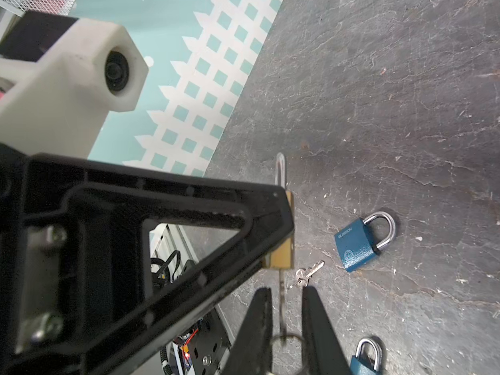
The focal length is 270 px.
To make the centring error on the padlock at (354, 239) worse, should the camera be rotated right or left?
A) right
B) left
B
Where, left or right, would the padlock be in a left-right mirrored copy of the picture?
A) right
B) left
B
